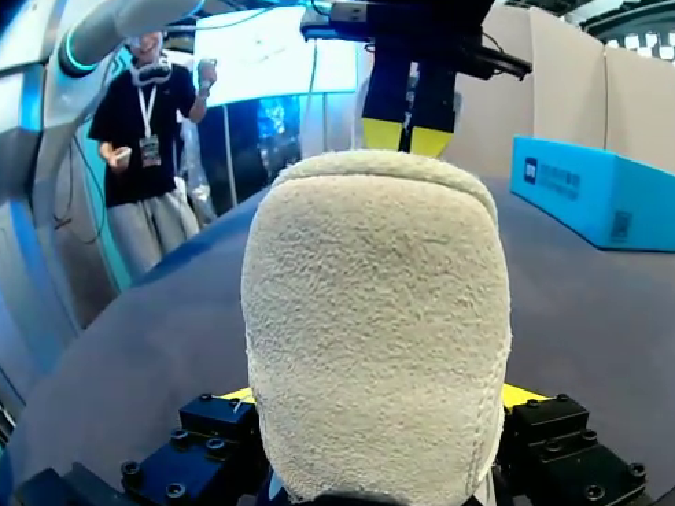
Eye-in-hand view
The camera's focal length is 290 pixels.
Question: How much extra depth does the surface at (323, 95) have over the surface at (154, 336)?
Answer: Along the optical axis, the surface at (323, 95) lies beyond the surface at (154, 336) by 149.0 cm.

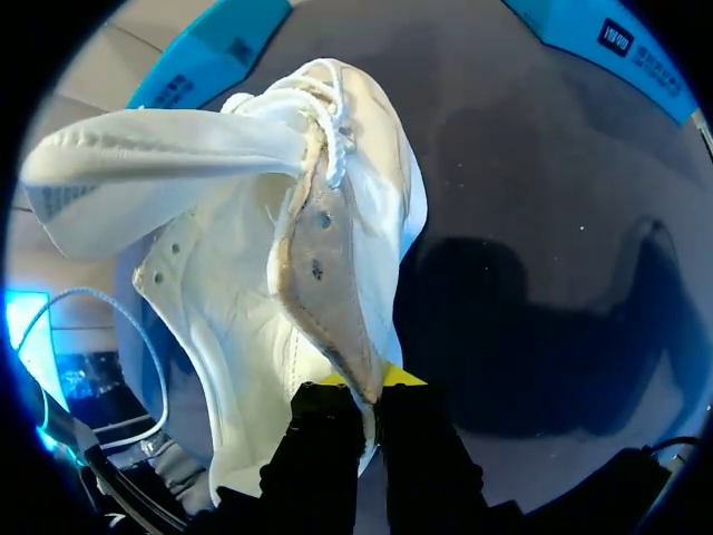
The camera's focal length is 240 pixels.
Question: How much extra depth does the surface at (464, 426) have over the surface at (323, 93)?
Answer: Along the optical axis, the surface at (464, 426) lies beyond the surface at (323, 93) by 4.8 cm.

